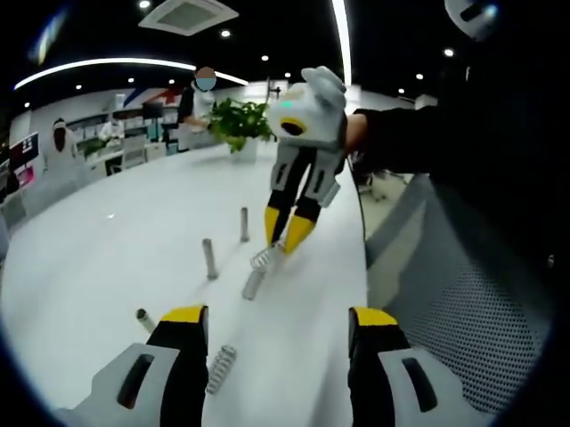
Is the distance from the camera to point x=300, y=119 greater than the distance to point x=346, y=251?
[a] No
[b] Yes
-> a
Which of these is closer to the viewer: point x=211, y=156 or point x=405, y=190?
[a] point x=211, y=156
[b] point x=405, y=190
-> b
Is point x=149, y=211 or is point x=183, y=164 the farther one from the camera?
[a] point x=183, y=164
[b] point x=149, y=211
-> a
